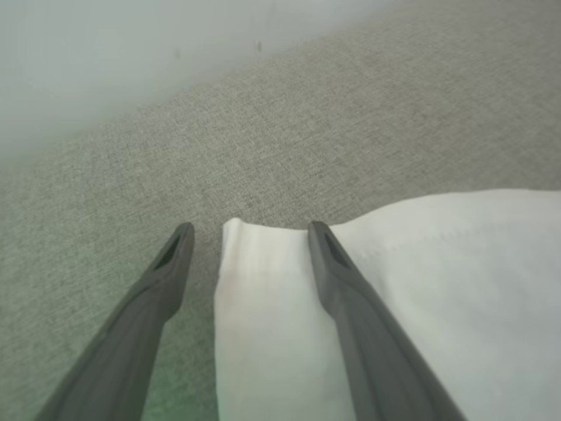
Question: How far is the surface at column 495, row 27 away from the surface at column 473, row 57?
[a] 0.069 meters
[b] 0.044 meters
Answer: [b] 0.044 meters

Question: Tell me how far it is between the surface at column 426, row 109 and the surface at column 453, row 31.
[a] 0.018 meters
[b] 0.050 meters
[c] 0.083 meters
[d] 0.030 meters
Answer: [c] 0.083 meters

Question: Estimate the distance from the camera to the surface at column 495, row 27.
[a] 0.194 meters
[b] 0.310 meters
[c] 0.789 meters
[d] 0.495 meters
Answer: [a] 0.194 meters

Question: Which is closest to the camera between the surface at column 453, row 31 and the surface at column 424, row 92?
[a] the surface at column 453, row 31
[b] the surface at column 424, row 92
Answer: [b] the surface at column 424, row 92

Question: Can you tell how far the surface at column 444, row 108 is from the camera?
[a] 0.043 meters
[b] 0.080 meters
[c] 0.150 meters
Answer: [c] 0.150 meters

